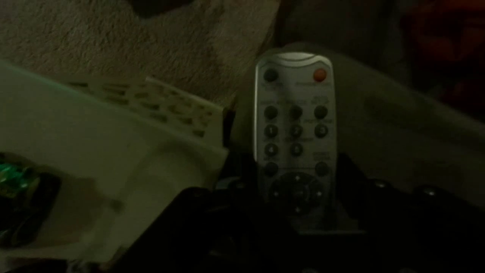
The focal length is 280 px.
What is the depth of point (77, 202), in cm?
26.7
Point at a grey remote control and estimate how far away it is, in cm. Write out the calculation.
Pixel: (295, 112)
Edges: (253, 141), (336, 141)
Span in the image = 336 - 253 = 83 px
Real span ≈ 4.7 cm
Depth = focal length × real span / span in the image = 280 × 4.7 / 83 = 15.9 cm
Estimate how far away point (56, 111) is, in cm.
24.8
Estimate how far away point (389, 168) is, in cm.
35.9
